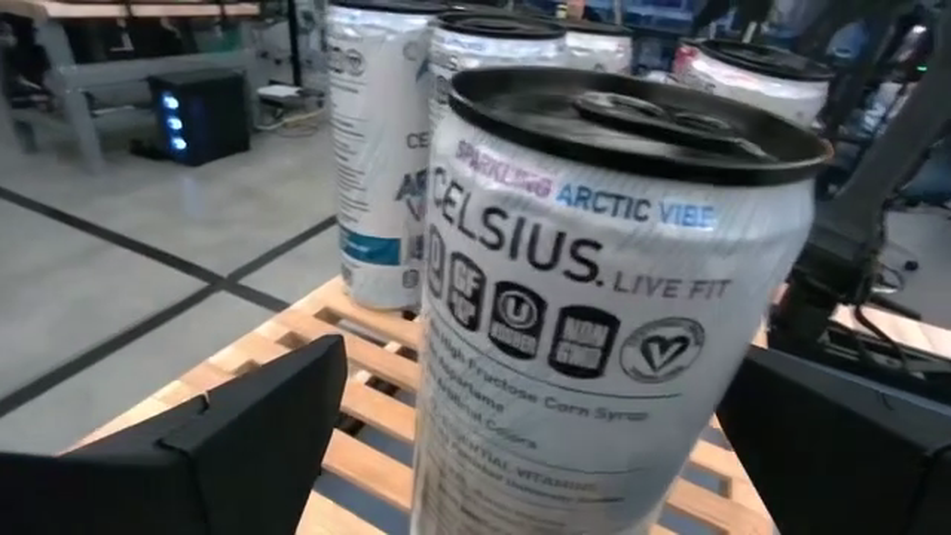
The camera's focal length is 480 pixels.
The gripper's vertical error to the can, expressed in its own frame, is 1.3 inches up.
